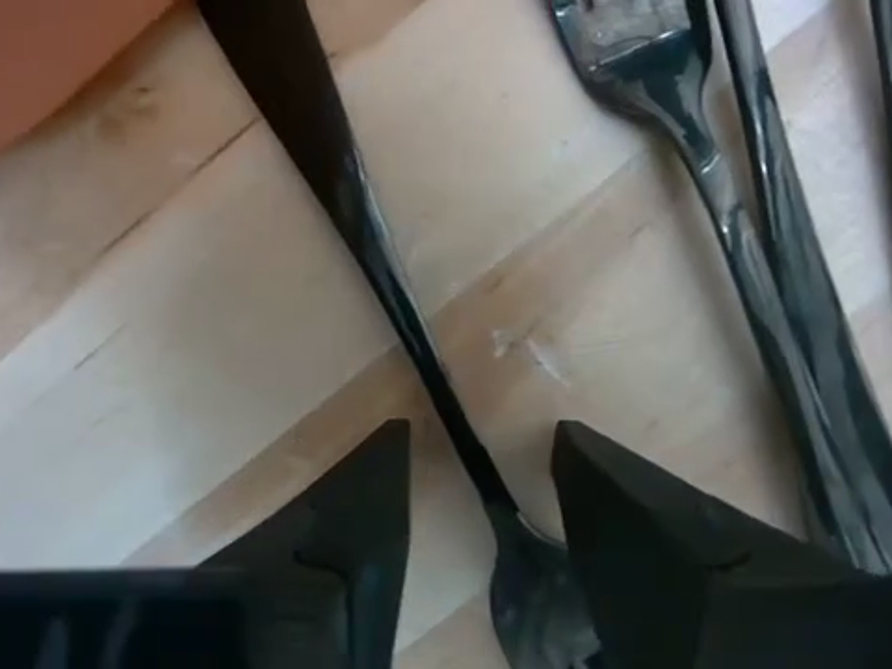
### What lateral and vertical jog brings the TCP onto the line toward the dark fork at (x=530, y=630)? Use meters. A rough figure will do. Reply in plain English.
Pointing the fingers straight at the dark fork at (x=530, y=630) calls for a shift of 0.01 metres right and 0.03 metres down.

